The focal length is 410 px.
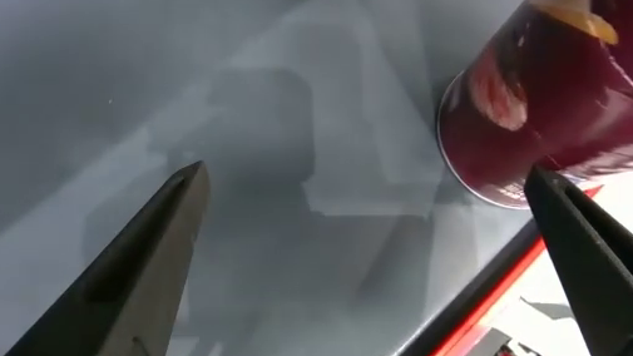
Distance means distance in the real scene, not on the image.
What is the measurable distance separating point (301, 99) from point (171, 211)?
0.308 feet

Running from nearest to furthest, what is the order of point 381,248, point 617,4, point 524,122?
point 617,4, point 524,122, point 381,248

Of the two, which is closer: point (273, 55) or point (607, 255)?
point (607, 255)

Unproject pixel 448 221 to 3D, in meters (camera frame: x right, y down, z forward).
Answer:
(0.056, 0.019, 0.172)

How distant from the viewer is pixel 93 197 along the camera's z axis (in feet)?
0.581

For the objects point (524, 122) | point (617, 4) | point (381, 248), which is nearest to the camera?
point (617, 4)

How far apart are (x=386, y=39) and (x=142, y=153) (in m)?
0.120

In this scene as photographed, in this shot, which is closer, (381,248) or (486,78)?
(486,78)

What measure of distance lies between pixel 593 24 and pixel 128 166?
0.558 feet

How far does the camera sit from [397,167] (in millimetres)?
178

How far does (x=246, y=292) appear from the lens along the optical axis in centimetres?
16.7

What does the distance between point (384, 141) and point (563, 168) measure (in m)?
0.075

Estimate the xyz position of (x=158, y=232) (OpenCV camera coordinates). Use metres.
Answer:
(-0.038, 0.013, 0.101)

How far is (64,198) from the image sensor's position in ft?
0.581

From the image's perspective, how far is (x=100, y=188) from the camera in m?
0.178

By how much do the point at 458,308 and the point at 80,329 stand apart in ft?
0.454

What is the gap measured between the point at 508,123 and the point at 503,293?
79mm

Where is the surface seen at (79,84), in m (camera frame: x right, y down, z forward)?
(-0.104, -0.041, 0.189)

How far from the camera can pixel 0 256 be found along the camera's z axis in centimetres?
17.2

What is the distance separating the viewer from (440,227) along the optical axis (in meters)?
0.171

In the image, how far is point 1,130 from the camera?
184mm

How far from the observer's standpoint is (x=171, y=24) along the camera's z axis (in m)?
0.195
